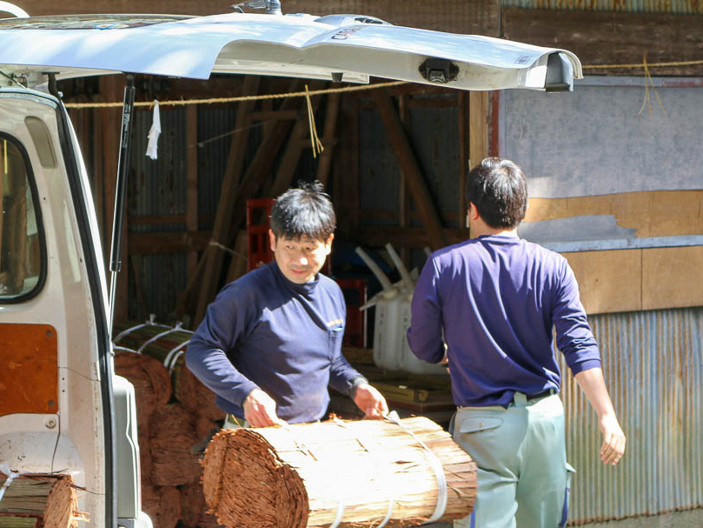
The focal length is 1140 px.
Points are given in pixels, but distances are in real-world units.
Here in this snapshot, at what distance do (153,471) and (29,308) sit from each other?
3601 mm

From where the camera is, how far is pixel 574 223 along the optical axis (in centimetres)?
664

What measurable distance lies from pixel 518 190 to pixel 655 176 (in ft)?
9.75

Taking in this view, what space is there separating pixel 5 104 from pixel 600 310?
4.01 meters

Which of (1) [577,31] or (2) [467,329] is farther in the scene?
(1) [577,31]

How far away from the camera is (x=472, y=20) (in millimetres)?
6285

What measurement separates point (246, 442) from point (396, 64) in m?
1.28

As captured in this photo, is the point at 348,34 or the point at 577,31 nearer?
the point at 348,34

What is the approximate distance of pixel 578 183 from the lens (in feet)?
21.9

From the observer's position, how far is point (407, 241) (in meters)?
11.2

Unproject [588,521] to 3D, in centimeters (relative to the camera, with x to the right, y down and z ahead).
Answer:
(143, 155, 686)

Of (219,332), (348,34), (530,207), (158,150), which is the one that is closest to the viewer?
(348,34)

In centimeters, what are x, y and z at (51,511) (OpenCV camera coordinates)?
(-91, 75, 346)

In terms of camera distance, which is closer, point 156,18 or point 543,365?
point 156,18

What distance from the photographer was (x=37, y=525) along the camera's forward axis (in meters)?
3.40

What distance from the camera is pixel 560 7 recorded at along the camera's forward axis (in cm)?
661

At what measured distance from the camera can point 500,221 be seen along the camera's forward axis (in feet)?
13.8

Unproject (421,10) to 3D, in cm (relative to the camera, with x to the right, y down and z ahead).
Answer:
(38, -137, 617)

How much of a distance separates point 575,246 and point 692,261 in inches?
35.7

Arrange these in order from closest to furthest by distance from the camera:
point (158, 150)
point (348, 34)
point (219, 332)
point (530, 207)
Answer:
1. point (348, 34)
2. point (219, 332)
3. point (530, 207)
4. point (158, 150)

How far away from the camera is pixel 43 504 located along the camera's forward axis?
3.43 meters

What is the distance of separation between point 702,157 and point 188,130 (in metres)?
5.67

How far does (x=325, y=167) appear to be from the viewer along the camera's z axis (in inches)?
426
